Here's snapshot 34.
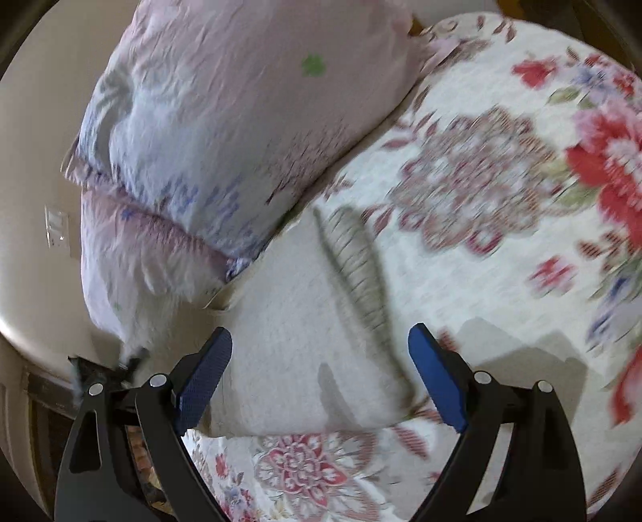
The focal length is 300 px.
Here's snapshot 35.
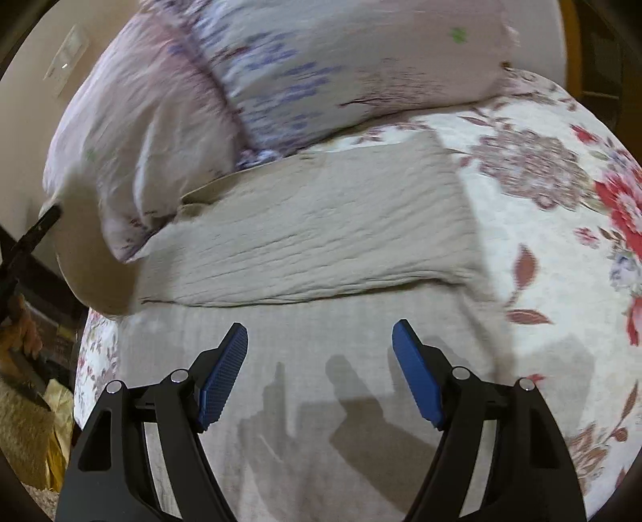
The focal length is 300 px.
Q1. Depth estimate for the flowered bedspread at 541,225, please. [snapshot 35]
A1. 7.4 inches

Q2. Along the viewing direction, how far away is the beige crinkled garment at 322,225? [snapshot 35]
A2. 10.6 inches

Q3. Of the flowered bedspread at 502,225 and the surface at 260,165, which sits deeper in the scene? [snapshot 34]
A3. The surface at 260,165

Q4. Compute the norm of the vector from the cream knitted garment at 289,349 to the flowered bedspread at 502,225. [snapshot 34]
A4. 8.9 inches

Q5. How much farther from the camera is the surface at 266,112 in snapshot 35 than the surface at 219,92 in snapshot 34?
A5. 3.5 inches

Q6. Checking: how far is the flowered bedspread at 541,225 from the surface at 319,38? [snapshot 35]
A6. 11.8 inches

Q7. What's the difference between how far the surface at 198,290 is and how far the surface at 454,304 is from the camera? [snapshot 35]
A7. 4.7 inches

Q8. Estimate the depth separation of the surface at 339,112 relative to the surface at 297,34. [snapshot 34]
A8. 3.8 inches

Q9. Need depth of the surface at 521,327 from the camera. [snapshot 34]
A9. 5.2 inches

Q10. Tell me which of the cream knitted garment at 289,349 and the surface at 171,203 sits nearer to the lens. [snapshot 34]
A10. The cream knitted garment at 289,349

